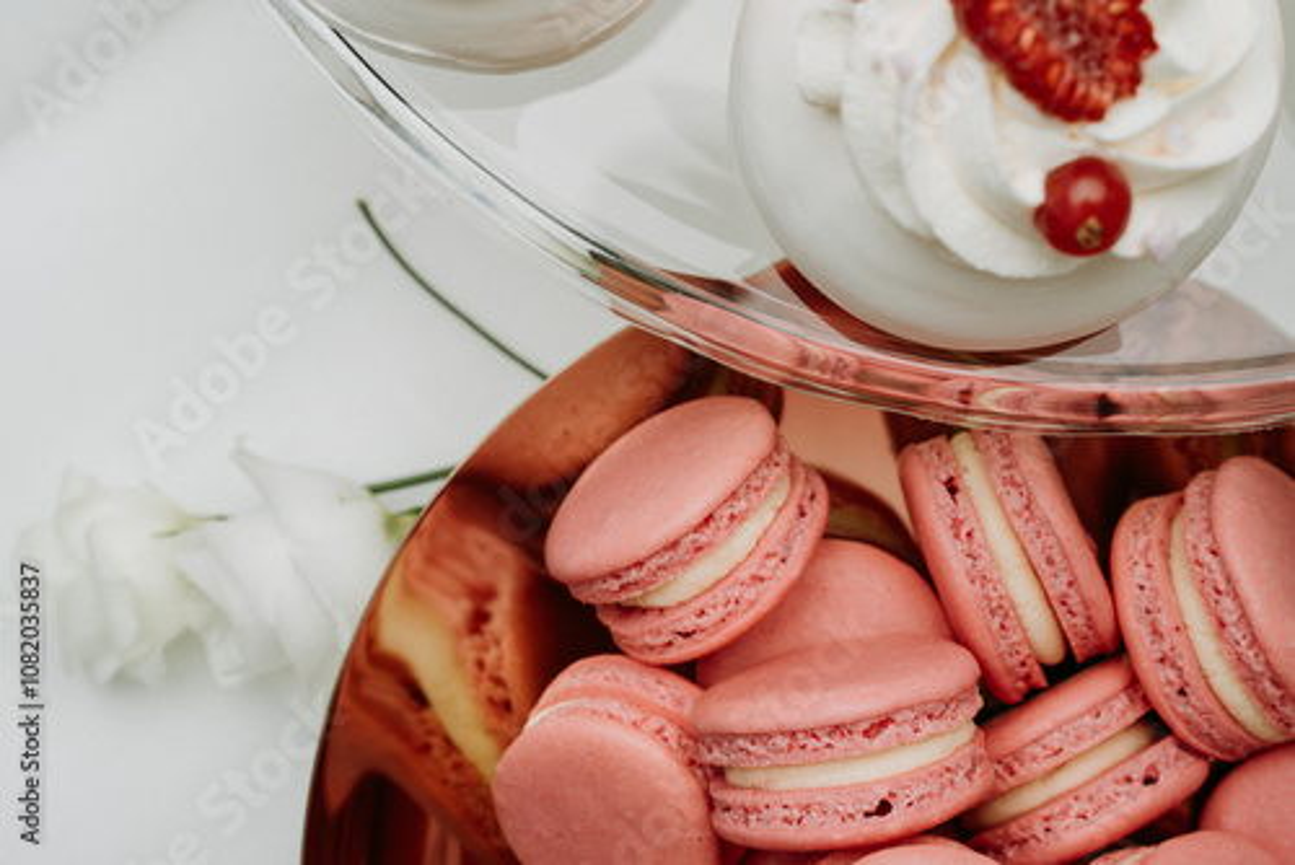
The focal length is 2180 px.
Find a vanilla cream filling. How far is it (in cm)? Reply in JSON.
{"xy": [853, 765], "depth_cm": 32.3}
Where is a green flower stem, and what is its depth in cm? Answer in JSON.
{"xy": [444, 301], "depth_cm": 39.2}
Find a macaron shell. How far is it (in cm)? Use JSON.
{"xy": [853, 806], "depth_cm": 32.2}
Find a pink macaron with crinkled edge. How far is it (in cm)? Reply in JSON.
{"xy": [845, 744], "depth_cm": 32.1}
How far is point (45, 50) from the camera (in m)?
0.404
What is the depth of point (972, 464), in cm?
34.0
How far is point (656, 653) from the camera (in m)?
0.340
